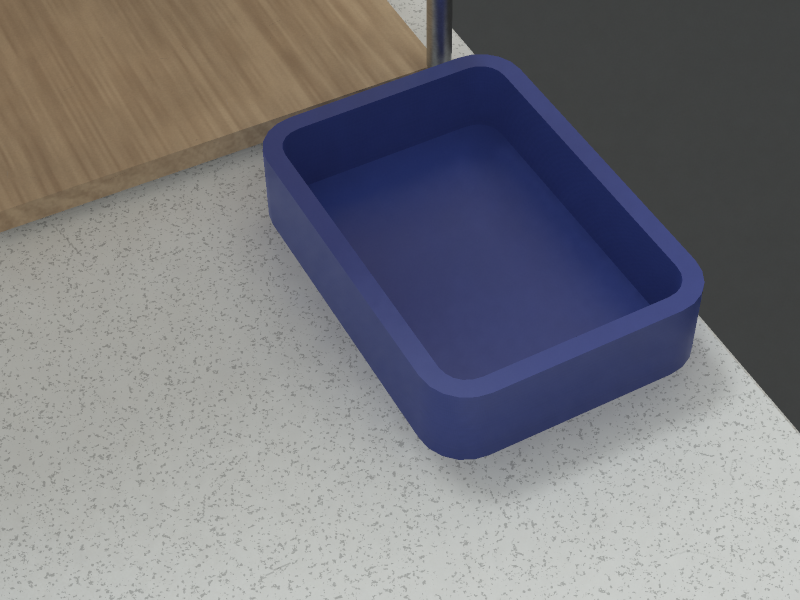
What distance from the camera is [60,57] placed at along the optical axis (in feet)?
2.055

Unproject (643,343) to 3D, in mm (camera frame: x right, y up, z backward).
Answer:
(77, -14, -510)

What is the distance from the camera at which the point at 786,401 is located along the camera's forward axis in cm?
135.6

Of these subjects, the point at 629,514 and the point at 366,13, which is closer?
the point at 629,514

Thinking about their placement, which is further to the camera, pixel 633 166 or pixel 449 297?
pixel 633 166

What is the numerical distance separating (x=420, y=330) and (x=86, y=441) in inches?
4.58

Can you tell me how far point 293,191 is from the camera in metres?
0.547

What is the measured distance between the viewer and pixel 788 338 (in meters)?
1.403

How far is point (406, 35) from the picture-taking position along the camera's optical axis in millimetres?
633

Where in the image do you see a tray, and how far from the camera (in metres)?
(480, 253), 0.566 metres

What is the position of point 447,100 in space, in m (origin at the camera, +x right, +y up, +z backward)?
(0.018, 0.074, -0.596)

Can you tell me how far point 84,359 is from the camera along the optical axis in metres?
0.539

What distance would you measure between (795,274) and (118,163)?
38.75 inches

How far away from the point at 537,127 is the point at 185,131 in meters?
0.131

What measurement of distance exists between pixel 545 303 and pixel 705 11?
123.6cm

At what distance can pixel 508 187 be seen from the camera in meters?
0.589

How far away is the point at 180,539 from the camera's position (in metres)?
0.490

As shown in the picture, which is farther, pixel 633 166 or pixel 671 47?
pixel 671 47
